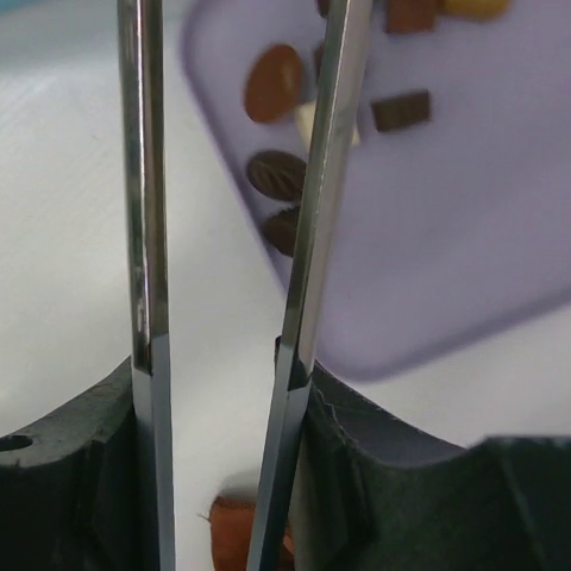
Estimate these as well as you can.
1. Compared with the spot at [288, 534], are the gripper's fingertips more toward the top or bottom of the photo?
The gripper's fingertips are nearer the top of the photo than the spot at [288, 534].
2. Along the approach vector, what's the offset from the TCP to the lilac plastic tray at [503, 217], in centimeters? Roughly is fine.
Estimated 12 centimeters.
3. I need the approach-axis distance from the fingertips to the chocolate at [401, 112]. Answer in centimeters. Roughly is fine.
The chocolate at [401, 112]: 13 centimeters.
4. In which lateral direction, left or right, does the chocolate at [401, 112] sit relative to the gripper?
Pretty sure it's right.
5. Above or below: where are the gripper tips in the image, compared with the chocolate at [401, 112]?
In the image, the gripper tips are below the chocolate at [401, 112].
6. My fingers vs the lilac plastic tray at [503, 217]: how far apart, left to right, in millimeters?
Just about 147 millimeters to the right.
